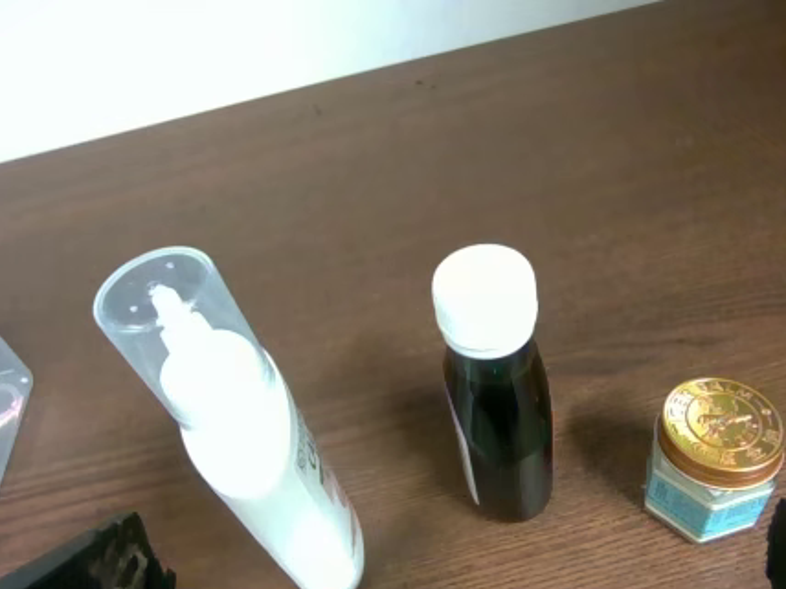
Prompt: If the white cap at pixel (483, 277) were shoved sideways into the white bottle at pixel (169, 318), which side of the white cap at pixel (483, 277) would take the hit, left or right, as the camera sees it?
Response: left

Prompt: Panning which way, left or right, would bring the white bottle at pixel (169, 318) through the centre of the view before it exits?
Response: left

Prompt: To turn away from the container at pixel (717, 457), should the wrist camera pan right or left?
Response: left

